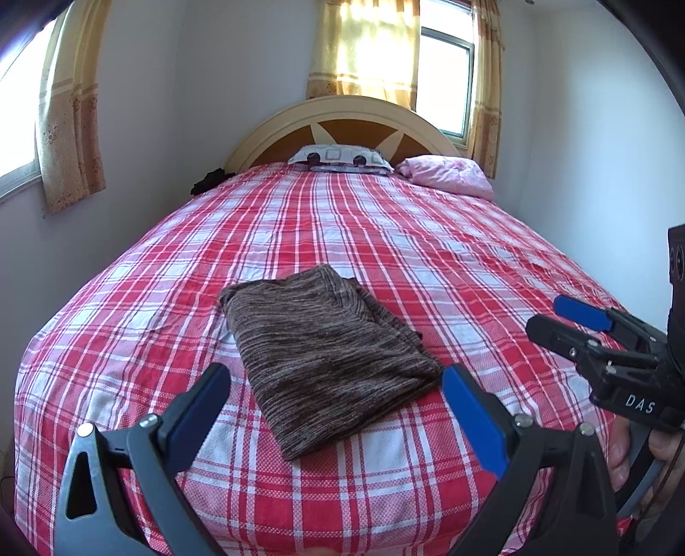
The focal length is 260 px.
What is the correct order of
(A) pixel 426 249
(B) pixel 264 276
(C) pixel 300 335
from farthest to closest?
(A) pixel 426 249 > (B) pixel 264 276 > (C) pixel 300 335

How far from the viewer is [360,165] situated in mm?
1429

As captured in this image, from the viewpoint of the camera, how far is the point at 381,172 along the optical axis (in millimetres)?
1444

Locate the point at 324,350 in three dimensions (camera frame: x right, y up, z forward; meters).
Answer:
(-0.011, -0.064, 0.277)

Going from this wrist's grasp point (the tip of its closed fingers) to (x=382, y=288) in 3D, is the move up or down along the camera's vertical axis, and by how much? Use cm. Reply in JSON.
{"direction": "up", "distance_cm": 3.8}

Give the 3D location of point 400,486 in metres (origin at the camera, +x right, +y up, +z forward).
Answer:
(0.059, -0.175, 0.181)

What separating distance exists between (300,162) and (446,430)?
155.4cm

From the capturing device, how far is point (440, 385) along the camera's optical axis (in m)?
0.28

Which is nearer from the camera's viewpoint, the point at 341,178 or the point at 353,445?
the point at 353,445

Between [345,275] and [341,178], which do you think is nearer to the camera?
[345,275]

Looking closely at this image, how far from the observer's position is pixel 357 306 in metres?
0.34

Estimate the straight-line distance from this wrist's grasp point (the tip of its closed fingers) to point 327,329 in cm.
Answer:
17.1

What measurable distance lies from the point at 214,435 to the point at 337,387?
133 millimetres

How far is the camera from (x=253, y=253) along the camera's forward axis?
0.53m

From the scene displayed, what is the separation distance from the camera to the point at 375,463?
0.661 ft

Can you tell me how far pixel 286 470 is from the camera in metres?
0.19

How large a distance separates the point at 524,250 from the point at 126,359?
1029 mm

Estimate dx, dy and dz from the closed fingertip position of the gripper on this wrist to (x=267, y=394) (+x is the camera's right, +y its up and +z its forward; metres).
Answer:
(-0.060, -0.058, 0.086)

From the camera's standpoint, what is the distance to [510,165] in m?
1.71

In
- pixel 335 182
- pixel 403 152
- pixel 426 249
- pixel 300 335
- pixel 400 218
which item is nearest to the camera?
pixel 300 335

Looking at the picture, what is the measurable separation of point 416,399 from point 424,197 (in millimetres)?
1038

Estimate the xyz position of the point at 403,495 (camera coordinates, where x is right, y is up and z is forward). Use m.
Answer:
(0.061, -0.181, 0.173)

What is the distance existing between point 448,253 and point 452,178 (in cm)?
102.4

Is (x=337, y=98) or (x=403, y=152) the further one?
(x=403, y=152)

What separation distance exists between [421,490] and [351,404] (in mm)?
111

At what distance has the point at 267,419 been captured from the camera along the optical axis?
20.7 cm

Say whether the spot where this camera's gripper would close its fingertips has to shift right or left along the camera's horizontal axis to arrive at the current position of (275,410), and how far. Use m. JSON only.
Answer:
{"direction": "left", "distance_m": 0.052}
